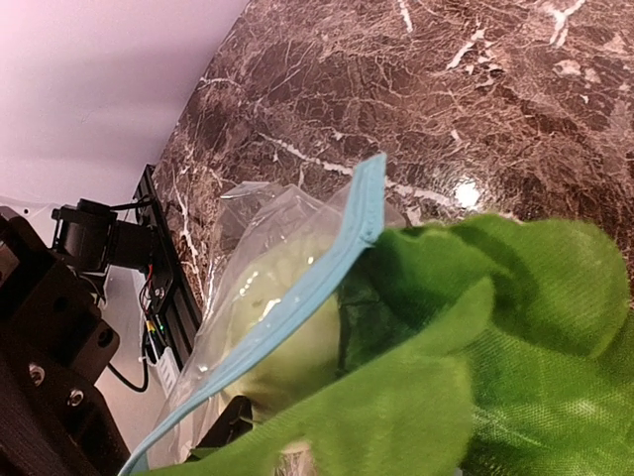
[request] Estimate how far the surface at (169, 80) lies from the surface at (253, 129) in the physical scene.
[reply] about 28.3 centimeters
[request] Estimate how far the surface at (42, 297) lies from the surface at (162, 31) in the physical scene.
[reply] about 52.6 centimeters
[request] Estimate how far the surface at (200, 319) lies from the surface at (168, 353) in the physical scene.
[reply] about 8.4 centimeters
